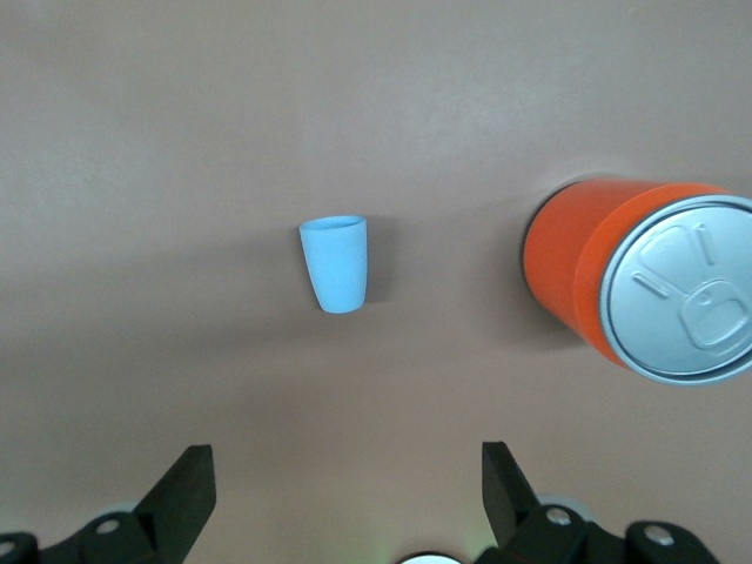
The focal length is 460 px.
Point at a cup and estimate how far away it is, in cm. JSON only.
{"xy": [335, 241], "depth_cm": 51.5}
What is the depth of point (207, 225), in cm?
58.2
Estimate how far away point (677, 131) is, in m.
0.54
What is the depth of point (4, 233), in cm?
59.1
